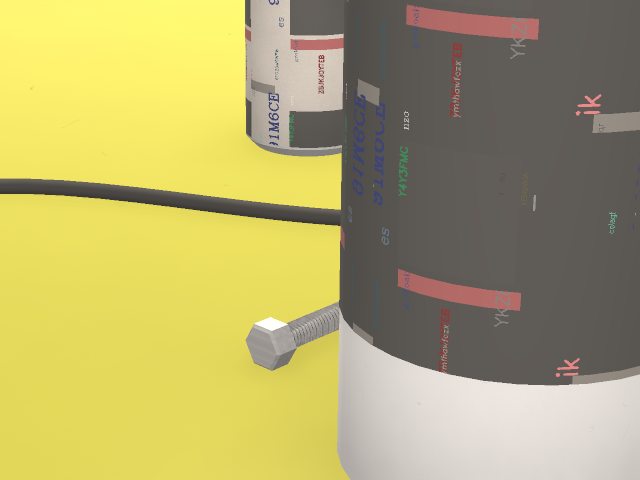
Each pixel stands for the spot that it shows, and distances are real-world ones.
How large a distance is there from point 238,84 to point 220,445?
37.1 centimetres

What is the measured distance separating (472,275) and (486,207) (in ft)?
0.052

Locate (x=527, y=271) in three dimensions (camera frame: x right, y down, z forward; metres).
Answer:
(0.044, 0.007, 0.299)

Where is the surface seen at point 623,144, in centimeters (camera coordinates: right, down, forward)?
(6.2, -2.0, 29.1)

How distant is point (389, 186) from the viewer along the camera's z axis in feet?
1.013

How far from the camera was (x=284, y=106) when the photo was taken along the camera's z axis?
58.7 centimetres

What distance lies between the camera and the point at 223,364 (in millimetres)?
408

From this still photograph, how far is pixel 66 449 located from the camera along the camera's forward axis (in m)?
0.360

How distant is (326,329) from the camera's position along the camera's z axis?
41.7 centimetres

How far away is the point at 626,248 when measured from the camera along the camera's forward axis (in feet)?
0.983

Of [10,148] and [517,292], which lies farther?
[10,148]

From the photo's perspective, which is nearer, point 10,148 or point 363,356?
point 363,356

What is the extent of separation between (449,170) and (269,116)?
0.301 m

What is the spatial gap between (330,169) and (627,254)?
0.289 meters

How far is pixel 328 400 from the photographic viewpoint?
1.271 ft

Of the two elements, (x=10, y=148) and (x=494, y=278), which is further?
(x=10, y=148)

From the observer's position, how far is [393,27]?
29.7cm
